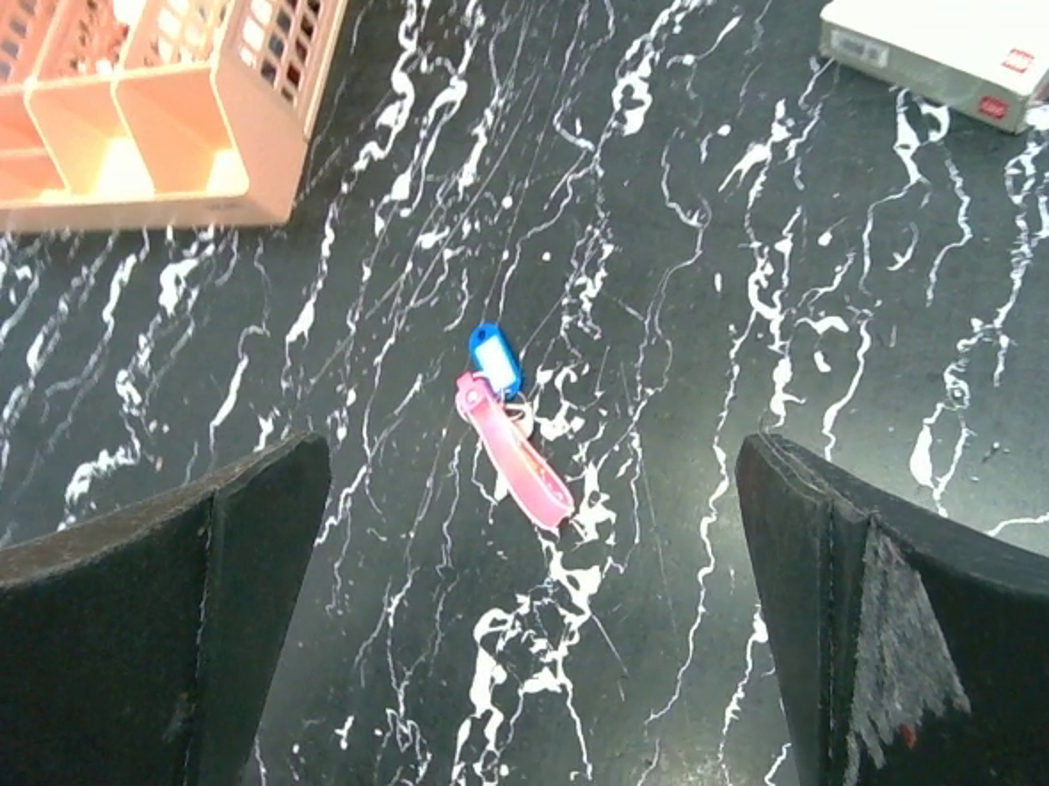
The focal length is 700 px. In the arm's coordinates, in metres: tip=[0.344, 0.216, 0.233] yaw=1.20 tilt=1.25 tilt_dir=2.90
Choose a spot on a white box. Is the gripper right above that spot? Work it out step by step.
White box: pixel (978, 40)
Spot straight below the gripper: (693, 542)
Error right in the picture ≈ 0.160 m
Error up in the picture ≈ 0.229 m
Picture right, in the arm's axes = (cos(yaw), sin(yaw)) = (cos(1.20), sin(1.20)) = (0.362, 0.932)
Picture up, in the arm's axes = (-sin(yaw), cos(yaw)) = (-0.932, 0.362)
Move = error right * picture right + error up * picture up = 0.160 * (0.362, 0.932) + 0.229 * (-0.932, 0.362) = (-0.156, 0.232) m
New position = tip + move = (0.344, 0.216) + (-0.156, 0.232) = (0.188, 0.448) m
Length of the move = sqrt((-0.156)^2 + 0.232^2) = 0.280 m
Lined up (within 0.02 m)? 0.280 >= 0.02, so no
